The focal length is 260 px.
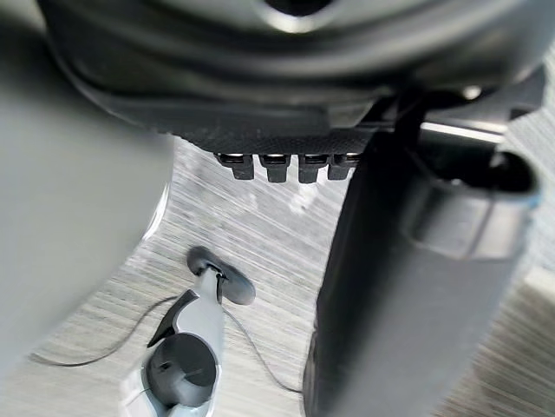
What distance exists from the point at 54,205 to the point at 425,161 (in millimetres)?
112

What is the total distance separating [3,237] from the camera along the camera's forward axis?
0.078m

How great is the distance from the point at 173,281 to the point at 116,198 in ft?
1.842

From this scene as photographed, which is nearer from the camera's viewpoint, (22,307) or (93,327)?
(22,307)

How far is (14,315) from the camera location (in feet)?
0.286

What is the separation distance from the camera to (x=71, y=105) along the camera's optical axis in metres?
0.081

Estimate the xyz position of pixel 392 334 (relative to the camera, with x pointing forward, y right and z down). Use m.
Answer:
(0.049, 0.019, 0.021)

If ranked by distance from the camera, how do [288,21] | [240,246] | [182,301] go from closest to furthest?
1. [288,21]
2. [182,301]
3. [240,246]

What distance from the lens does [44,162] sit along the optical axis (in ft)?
0.262

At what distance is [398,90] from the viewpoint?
0.043 meters

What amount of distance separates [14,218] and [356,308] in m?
0.103

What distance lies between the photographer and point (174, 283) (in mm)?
617

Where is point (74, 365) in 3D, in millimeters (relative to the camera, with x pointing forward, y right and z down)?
(617, -520, 347)

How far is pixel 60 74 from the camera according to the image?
0.075m

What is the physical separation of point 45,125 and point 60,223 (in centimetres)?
3.5

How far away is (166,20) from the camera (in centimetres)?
3.7

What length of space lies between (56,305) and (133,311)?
605 millimetres

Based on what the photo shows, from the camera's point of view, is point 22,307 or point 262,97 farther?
point 22,307

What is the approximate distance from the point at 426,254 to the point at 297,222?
0.601 meters

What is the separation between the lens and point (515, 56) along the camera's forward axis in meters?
0.037

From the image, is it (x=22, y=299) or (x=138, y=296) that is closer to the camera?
(x=22, y=299)

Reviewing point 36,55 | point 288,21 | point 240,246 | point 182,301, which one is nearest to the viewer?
point 288,21

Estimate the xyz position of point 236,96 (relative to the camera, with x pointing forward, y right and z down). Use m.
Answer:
(0.046, -0.009, -0.022)
